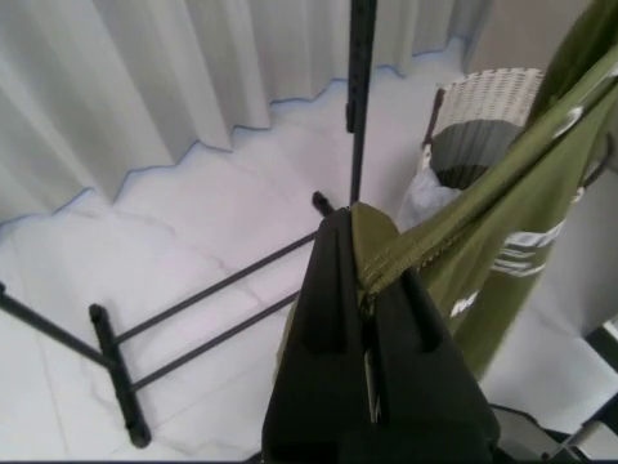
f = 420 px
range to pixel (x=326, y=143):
1.50 m
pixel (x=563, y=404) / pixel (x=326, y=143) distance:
1.05 m
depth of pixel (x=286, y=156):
1.47 m
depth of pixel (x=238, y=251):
1.25 m
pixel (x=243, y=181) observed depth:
1.41 m
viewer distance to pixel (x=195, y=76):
1.24 m
